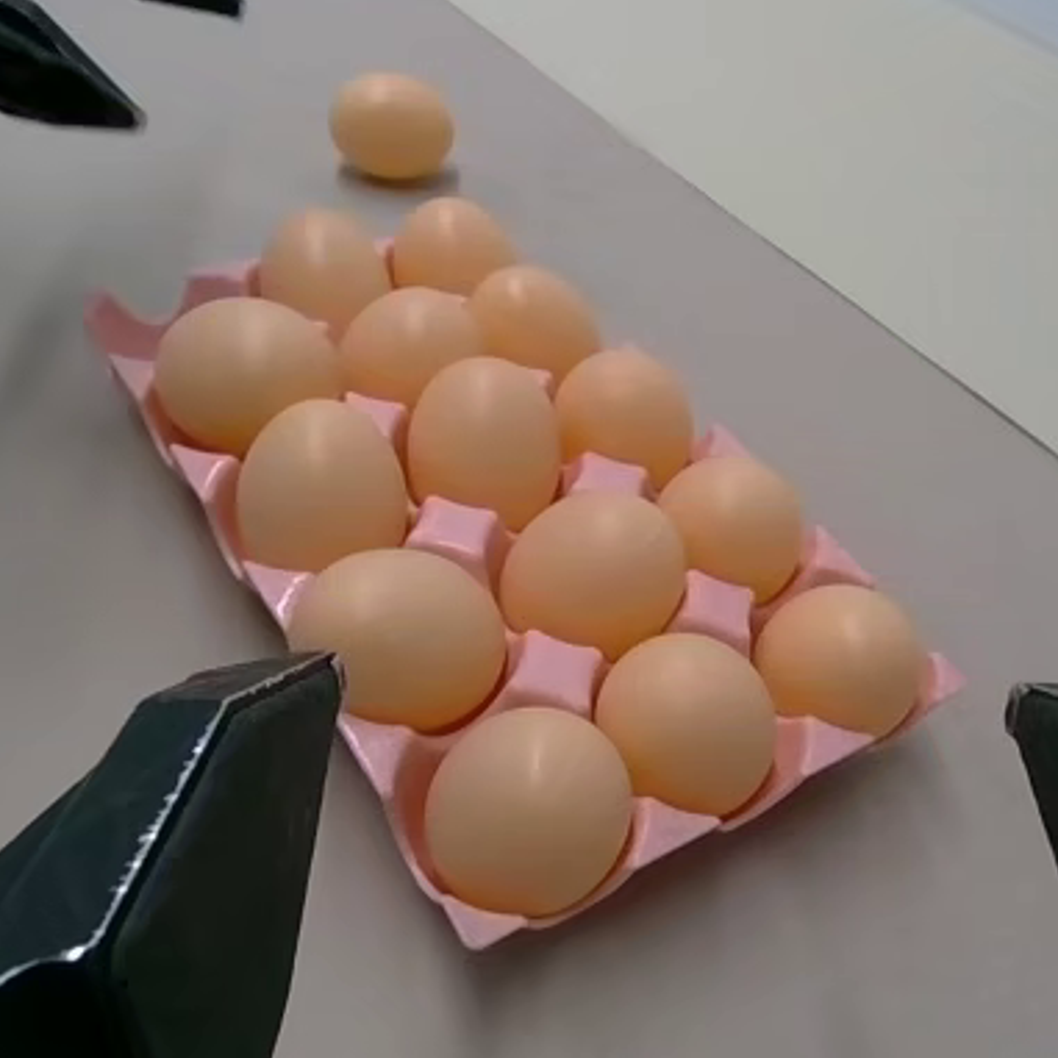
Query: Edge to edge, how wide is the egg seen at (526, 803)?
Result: Approx. 39mm.
